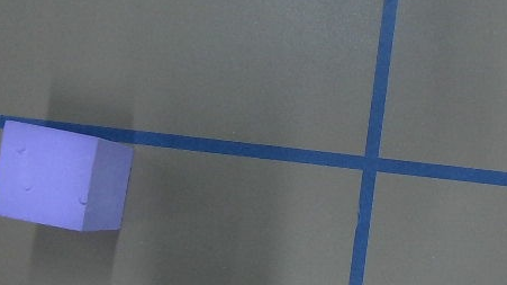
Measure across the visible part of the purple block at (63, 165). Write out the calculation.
Actual size ≈ 6.0 cm
Endpoints: (53, 226), (70, 131)
Apparent size = √((70 − 53)² + (226 − 131)²) = 97 px
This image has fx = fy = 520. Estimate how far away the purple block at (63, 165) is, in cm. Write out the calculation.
Distance = focal length × actual size / apparent size = 520 × 6.0 / 97 = 32.2 cm
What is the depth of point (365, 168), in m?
0.381
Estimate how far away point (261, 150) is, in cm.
38.2
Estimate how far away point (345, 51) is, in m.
0.382
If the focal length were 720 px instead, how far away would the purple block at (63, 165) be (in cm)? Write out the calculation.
Distance = focal length × actual size / apparent size = 720 × 6.0 / 97 = 44.5 cm
